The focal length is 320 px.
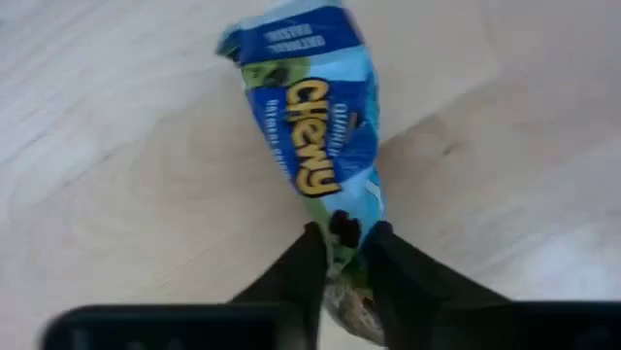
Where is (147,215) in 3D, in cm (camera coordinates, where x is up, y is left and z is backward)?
(-1.3, 5.8, -11.0)

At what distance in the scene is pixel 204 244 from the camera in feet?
0.378

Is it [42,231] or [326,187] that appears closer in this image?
[326,187]

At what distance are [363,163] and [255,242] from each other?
56mm

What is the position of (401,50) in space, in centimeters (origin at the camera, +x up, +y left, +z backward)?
(4.1, -2.9, -10.1)

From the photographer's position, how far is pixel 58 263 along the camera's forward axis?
0.112 m

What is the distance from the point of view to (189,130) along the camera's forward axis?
103mm

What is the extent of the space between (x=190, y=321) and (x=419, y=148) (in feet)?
0.316

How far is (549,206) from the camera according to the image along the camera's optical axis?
0.124 metres

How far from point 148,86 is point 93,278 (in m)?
0.075

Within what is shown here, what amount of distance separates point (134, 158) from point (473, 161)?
0.119m

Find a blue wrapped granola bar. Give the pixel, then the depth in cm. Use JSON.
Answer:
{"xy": [309, 116], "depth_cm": 7.9}

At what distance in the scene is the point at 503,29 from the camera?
0.335 feet

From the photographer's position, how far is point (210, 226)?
4.46 inches

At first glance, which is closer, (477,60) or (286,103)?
(286,103)

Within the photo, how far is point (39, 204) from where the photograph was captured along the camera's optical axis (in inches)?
4.15

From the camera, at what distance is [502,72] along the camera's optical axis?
0.106 m
